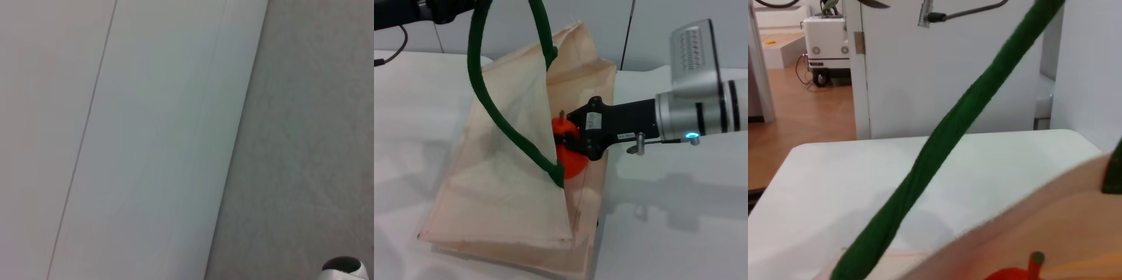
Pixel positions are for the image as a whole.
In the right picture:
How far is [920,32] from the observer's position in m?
0.713

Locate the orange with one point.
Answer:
(1012,273)

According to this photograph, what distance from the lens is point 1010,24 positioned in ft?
2.398
